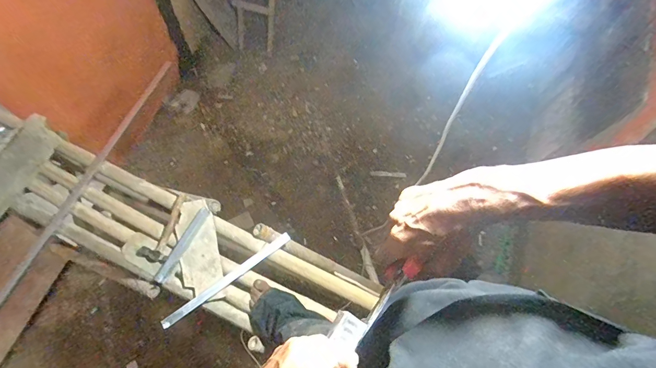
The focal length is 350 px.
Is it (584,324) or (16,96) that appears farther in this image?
(16,96)

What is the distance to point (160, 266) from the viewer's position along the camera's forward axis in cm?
123.8

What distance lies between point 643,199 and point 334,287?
103.8cm

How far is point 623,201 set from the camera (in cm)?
31.3

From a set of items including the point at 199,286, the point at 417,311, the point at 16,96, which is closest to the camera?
the point at 417,311

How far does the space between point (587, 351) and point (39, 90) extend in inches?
112.57

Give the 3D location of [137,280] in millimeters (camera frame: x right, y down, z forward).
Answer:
(-678, 342, 1257)

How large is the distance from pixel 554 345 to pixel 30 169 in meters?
1.710

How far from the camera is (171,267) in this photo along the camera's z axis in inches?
48.39

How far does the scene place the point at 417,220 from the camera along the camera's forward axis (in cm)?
36.0

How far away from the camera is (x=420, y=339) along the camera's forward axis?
33.5 cm

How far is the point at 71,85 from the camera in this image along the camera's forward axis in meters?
2.309

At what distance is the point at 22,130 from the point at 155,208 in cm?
56.8

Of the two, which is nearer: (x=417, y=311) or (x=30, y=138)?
(x=417, y=311)

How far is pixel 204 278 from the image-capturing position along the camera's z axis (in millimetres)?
1223

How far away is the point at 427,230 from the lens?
0.353m

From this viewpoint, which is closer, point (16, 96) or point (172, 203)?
point (172, 203)

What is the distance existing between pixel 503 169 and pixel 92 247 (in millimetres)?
1393

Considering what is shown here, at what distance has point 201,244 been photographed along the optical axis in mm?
1268

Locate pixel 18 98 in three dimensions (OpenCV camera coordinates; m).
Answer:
(-1.875, -0.521, 2.144)

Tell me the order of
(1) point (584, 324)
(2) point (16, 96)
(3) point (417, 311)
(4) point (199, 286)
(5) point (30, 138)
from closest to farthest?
1. (1) point (584, 324)
2. (3) point (417, 311)
3. (4) point (199, 286)
4. (5) point (30, 138)
5. (2) point (16, 96)

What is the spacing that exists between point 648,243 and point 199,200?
125.6 centimetres

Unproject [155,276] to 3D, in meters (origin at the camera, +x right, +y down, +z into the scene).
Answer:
(-0.595, 0.319, 1.224)
